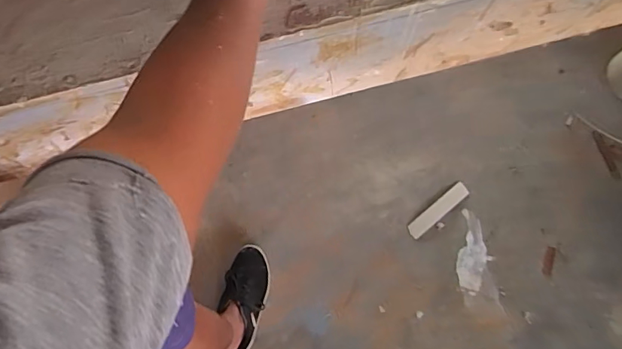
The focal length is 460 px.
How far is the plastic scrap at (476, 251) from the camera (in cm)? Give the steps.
Opposite edges: (472, 212), (464, 289)
Actual size ~ 21.0 cm
Apparent size = sqrt((472 - 464)**2 + (289 - 212)**2) = 77 px
Distance = focal length * actual size / apparent size = 460 * 21.0 / 77 = 125.5 cm
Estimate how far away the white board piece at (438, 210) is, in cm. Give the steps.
Opposite edges: (409, 234), (465, 185)
Actual size ~ 20.2 cm
Apparent size = sqrt((465 - 409)**2 + (234 - 185)**2) = 74 px
Distance = focal length * actual size / apparent size = 460 * 20.2 / 74 = 125.6 cm
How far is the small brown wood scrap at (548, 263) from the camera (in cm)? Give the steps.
Opposite edges: (551, 246), (545, 276)
Actual size ~ 8.2 cm
Apparent size = sqrt((551 - 545)**2 + (276 - 246)**2) = 31 px
Distance = focal length * actual size / apparent size = 460 * 8.2 / 31 = 121.7 cm
